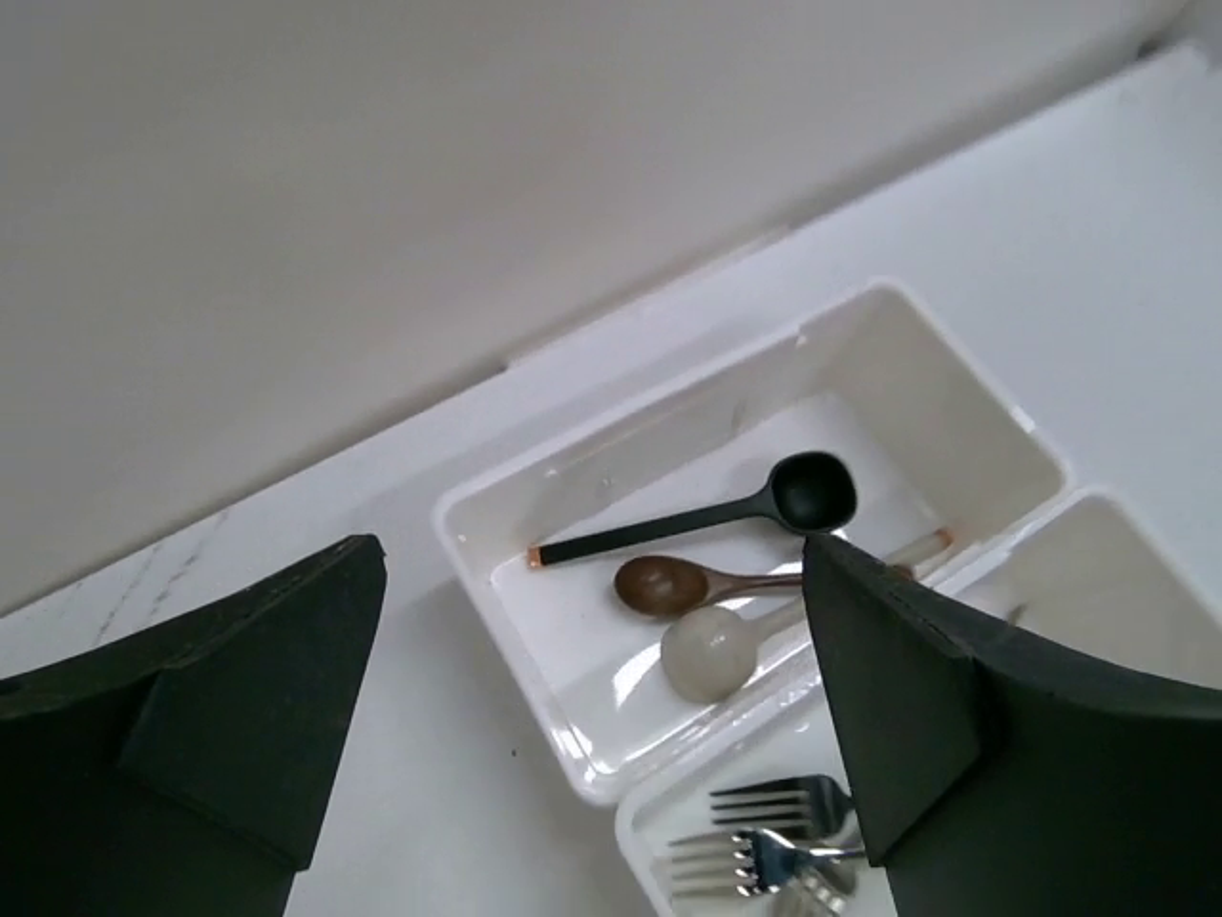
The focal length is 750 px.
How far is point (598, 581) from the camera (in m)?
0.40
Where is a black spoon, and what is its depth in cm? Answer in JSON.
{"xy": [812, 493], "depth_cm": 40.4}
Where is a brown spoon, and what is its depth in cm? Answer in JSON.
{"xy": [663, 581], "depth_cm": 38.0}
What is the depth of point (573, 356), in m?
0.46
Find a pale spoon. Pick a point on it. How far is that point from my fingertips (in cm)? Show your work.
Where the fingertips would meet: pixel (587, 551), depth ≈ 14.9 cm
Pale spoon: pixel (709, 652), depth ≈ 36.4 cm
Ahead = object depth − fingertip depth = 36.4 − 14.9 = 21.5 cm
Right of the fingertips ≈ 5.1 cm
Down from the fingertips ≈ 7.3 cm
Total distance = √(ahead² + right² + down²) = √(21.5² + 5.1² + 7.3²) = 23.3 cm
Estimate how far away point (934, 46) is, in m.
0.44
